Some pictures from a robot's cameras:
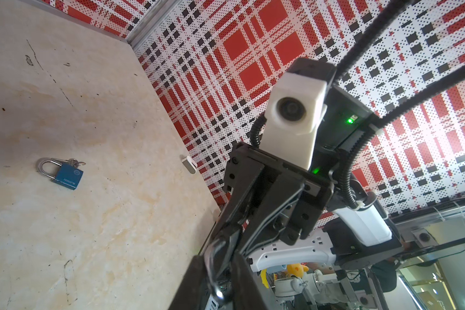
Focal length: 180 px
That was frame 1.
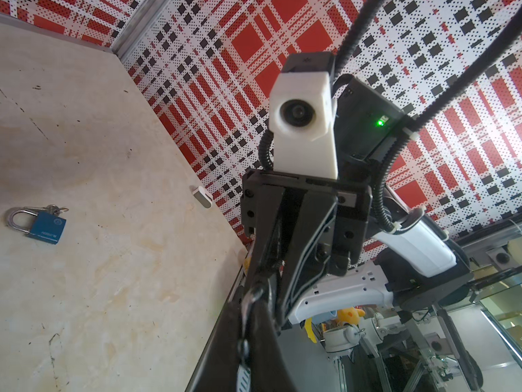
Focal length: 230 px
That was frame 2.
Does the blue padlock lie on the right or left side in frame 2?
Left
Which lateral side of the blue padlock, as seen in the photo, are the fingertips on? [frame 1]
Right
